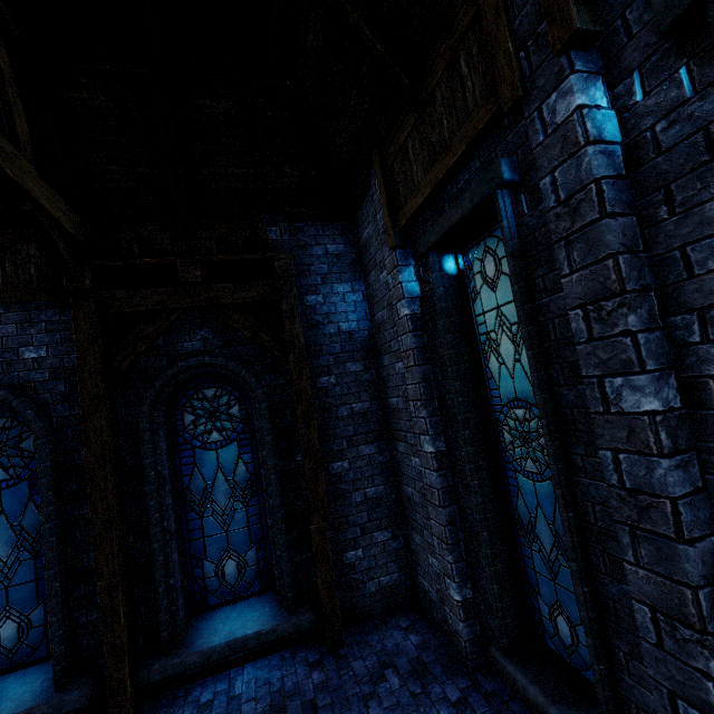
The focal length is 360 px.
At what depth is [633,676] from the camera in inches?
107

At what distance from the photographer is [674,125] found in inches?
79.7

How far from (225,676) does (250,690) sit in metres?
0.57

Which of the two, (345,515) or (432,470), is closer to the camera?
(432,470)

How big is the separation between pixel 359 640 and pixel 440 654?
4.15 ft

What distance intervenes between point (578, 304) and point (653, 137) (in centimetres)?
103

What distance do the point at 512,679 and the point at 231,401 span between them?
533 centimetres

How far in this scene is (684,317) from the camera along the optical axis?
2096 millimetres

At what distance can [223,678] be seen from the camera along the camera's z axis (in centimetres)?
521

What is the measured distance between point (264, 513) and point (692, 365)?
19.8 ft

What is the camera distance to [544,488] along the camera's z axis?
364 cm

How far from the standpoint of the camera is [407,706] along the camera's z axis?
4281 millimetres

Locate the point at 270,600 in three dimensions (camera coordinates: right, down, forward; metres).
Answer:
(-1.41, 3.98, 5.83)

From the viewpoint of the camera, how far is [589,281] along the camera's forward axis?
234 cm

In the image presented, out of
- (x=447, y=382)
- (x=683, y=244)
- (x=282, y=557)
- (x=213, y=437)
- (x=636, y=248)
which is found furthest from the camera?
(x=213, y=437)

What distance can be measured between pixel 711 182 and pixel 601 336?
0.95m

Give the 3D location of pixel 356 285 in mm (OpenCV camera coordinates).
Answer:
(-11, -1362, 6758)

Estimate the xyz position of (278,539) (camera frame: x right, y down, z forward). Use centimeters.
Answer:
(-123, 286, 561)

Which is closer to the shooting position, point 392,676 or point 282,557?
point 392,676

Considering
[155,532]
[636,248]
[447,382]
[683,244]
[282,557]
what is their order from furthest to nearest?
[282,557] → [155,532] → [447,382] → [636,248] → [683,244]

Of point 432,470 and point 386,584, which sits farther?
point 386,584

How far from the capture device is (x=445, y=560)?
4.87 metres

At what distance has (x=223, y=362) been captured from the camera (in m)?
5.68
